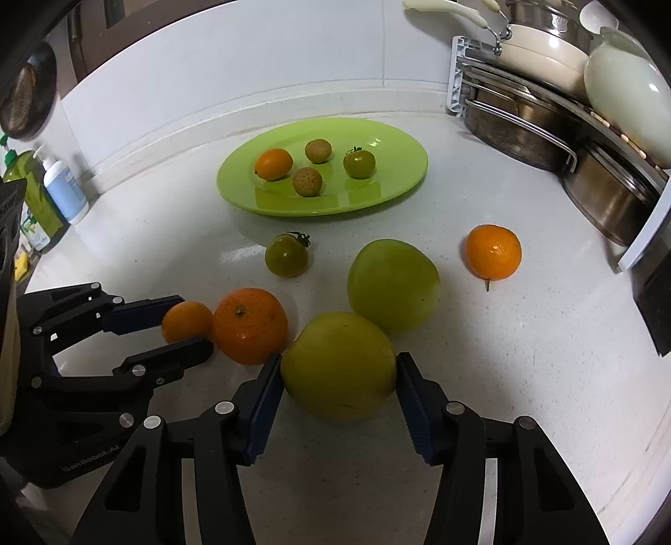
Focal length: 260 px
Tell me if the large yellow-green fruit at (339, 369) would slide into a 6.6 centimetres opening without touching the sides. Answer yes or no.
yes
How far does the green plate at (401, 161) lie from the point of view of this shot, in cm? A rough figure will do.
Depth: 23 centimetres.
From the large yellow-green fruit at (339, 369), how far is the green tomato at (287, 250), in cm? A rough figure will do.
Approximately 9 centimetres.
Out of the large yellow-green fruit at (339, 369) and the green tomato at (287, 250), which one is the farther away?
The green tomato lies farther out.
